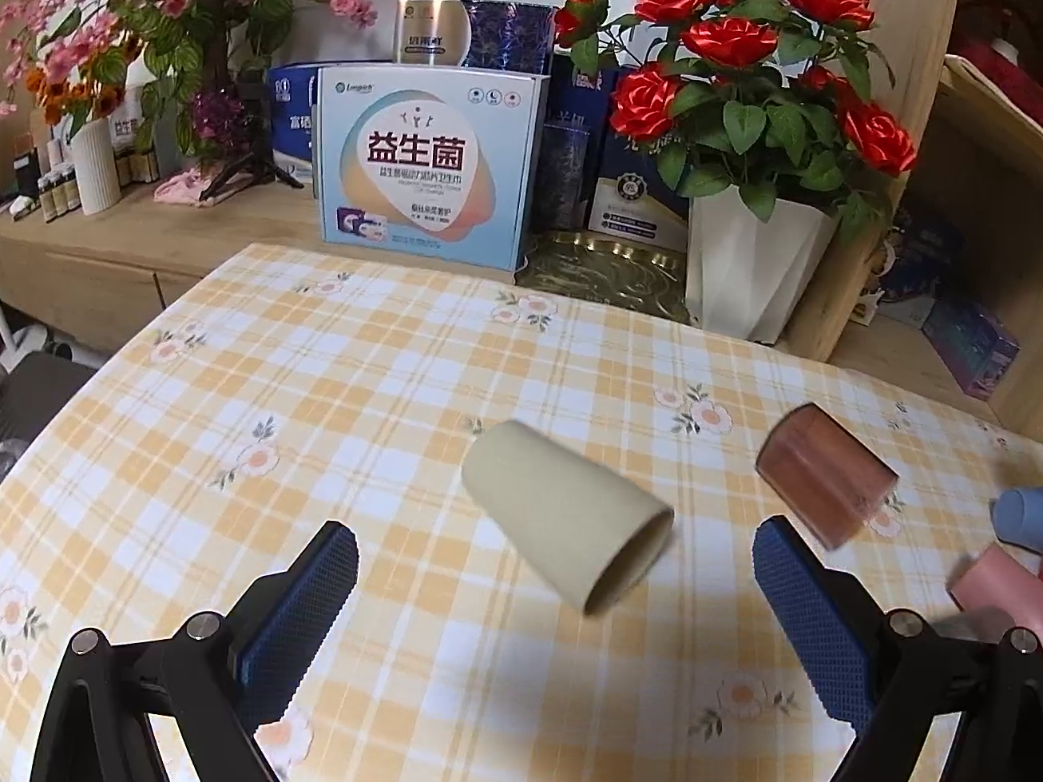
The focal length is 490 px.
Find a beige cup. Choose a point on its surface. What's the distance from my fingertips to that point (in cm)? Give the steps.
Where the fingertips would meet: pixel (551, 508), depth ≈ 13.1 cm
Beige cup: pixel (565, 514), depth ≈ 22.4 cm
Ahead = object depth - fingertip depth = 22.4 - 13.1 = 9.3 cm
Right of the fingertips ≈ 0.6 cm
Down from the fingertips ≈ 2.8 cm
Straight-line distance = √(ahead² + right² + down²) = √(9.3² + 0.6² + 2.8²) = 9.7 cm
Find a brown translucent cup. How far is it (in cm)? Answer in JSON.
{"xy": [824, 474], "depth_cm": 28.5}
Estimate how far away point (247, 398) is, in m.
0.321
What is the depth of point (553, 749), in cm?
18.4
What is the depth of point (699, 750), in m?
0.188
